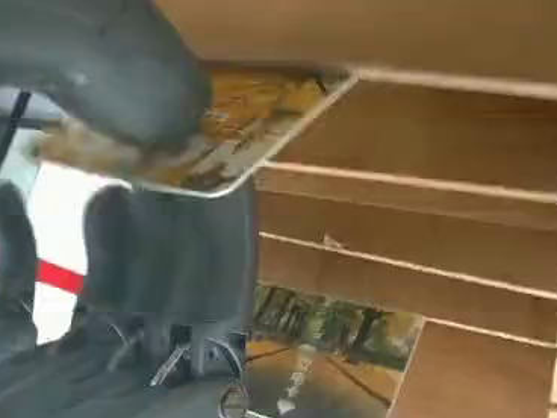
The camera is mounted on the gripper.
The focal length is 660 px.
- Is distance camera to the point at x=345, y=323 smaller than 8 centimeters?
- nope
- which is deeper the point at x=291, y=220 or the point at x=527, y=220
- The point at x=291, y=220 is the more distant one.
- Which lies at a shorter distance from the camera: the point at x=474, y=52 or the point at x=506, y=326?
- Going with the point at x=474, y=52.
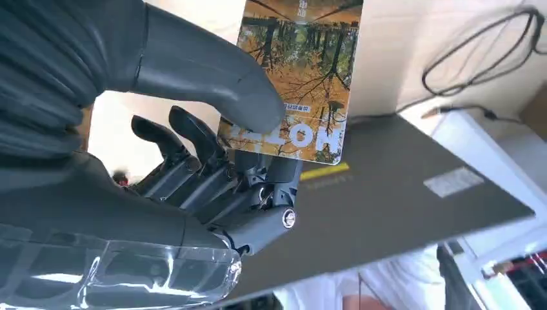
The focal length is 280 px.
- Is distance camera to the point at x=278, y=247 smaller than 23 centimeters?
- nope
- which is deeper the point at x=446, y=132 or the point at x=424, y=40
- The point at x=446, y=132 is the more distant one.
- Which lies at a shorter distance from the camera: the point at x=111, y=166 or the point at x=409, y=23?
- Going with the point at x=409, y=23.
